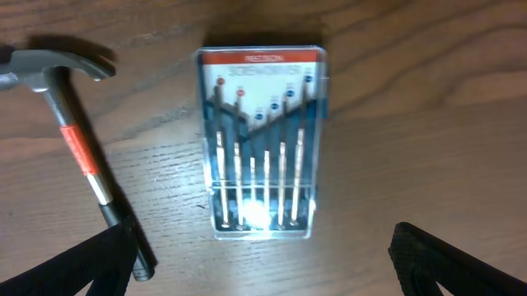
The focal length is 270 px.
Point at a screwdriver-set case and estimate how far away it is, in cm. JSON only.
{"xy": [263, 141], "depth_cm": 16.9}
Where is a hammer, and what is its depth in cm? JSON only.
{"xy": [82, 156], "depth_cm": 16.6}
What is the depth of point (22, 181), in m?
0.188
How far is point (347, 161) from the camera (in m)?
0.183
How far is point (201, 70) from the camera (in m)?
0.149
